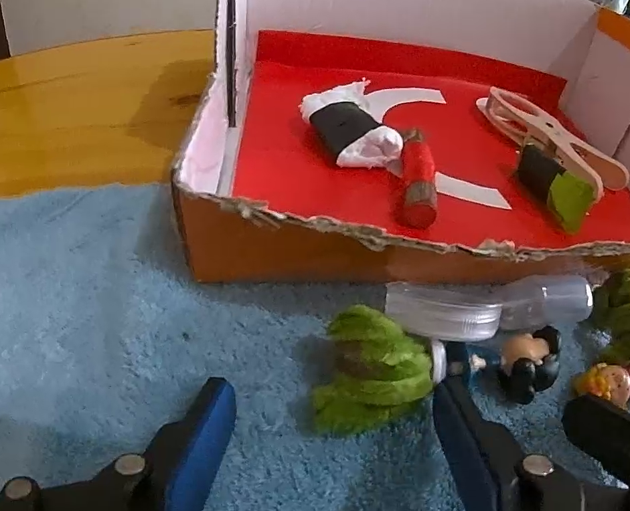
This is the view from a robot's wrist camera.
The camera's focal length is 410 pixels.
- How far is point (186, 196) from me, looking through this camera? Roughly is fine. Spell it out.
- eleven centimetres
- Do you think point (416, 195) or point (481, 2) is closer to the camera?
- point (416, 195)
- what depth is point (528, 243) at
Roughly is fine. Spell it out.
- seventeen centimetres
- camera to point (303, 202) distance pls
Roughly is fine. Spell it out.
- eighteen centimetres
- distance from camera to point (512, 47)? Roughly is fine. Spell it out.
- twenty-seven centimetres
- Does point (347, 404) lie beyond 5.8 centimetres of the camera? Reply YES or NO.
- YES
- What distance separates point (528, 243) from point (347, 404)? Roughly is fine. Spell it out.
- twelve centimetres
